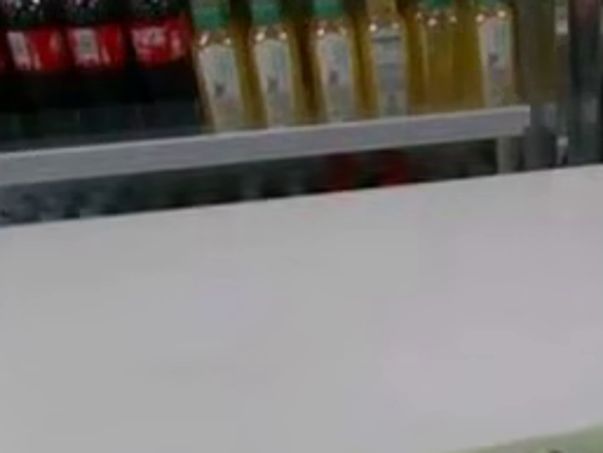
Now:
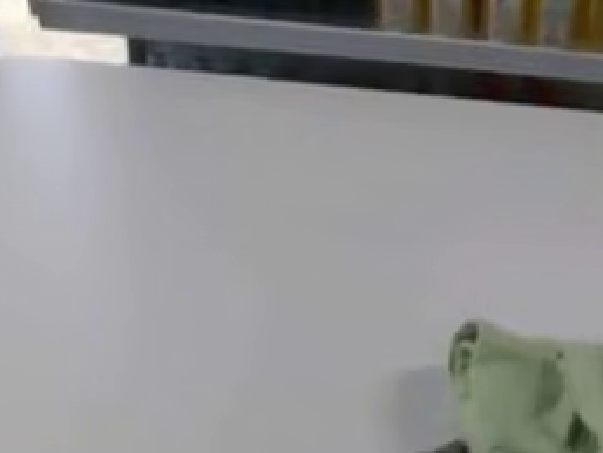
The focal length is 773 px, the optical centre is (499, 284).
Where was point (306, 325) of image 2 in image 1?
out of view
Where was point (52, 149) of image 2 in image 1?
out of view
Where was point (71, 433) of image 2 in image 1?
out of view
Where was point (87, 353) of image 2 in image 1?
out of view
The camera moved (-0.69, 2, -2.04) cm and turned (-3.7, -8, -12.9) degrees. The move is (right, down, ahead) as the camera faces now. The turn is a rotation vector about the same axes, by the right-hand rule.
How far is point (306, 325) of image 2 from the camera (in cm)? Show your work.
In image 1: out of view, so can't triangulate
Estimated depth ≈ 29.1 cm
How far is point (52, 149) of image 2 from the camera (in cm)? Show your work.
In image 1: out of view, so can't triangulate
Estimated depth ≈ 38.7 cm
